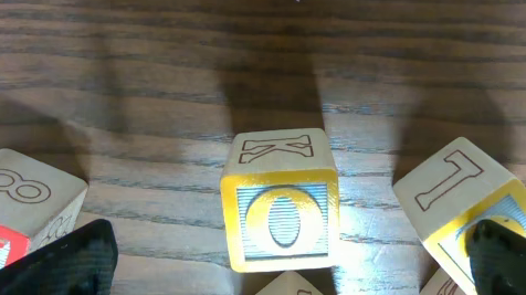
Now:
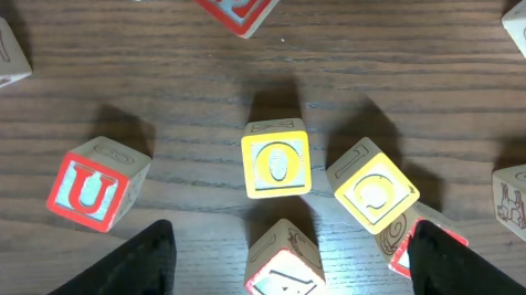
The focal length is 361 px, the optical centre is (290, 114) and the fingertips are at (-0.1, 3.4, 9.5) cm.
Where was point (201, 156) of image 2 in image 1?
[165, 181]
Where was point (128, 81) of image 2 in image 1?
[39, 61]
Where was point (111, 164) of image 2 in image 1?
out of view
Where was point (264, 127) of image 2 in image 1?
[263, 151]
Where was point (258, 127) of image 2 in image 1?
[251, 150]
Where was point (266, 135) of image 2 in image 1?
[264, 173]
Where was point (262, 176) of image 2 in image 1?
[257, 238]
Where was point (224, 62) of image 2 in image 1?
[197, 34]
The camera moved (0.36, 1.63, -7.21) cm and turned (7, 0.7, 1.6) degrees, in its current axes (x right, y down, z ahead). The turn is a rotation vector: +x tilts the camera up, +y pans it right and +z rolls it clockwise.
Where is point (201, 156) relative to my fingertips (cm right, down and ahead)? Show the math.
Match in image 1: (165, 181)
Lens distortion: small
Corrected for the turn = (165, 181) rotated by (-7, -0.7, -1.6) degrees = (159, 232)
Parallax in y = 232 − 156 = 76 px
Pixels from centre = 232 − 114 = 118 px
Depth = (focal length × move down − pixels from centre × move ahead) / parallax = (361 × 1.63 − 118 × (-7.21)) / 76 = (588.43 − (-850.78)) / 76 = 1439.21 / 76 = 18.9 cm
Right of the camera = (x − centre x) × depth / focal length = (201 − 290) × 18.9 / 361 = -4.7 cm
Down from the camera = (y − centre y) × depth / focal length = (156 − 114) × 18.9 / 361 = 2.2 cm
Offset = (right, down, depth) − fingertips = (-4.7, 2.2, 18.9) − (-0.1, 3.4, 9.5) = (-4.6, -1.2, 9.4) cm
Between the fingers? no
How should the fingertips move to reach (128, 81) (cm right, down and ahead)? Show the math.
Match in image 1: (39, 61)
Lens distortion: small
Corrected for the turn = (39, 61) rotated by (-7, -0.7, -1.6) degrees = (34, 112)
Parallax in x = 34 − 128 = -94 px
Pixels from centre = 34 − 290 = -256 px
Depth = (focal length × move right − pixels from centre × move ahead) / parallax = (361 × 0.36 − (-256) × (-7.21)) / (-94) = (129.96 − 1845.76) / (-94) = -1715.8 / (-94) = 18.3 cm
Right of the camera = (x − centre x) × depth / focal length = (128 − 290) × 18.3 / 361 = -8.2 cm
Down from the camera = (y − centre y) × depth / focal length = (81 − 114) × 18.3 / 361 = -1.7 cm
Offset = (right, down, depth) − fingertips = (-8.2, -1.7, 18.3) − (-0.1, 3.4, 9.5) = (-8.1, -5.1, 8.8) cm
Between the fingers? no
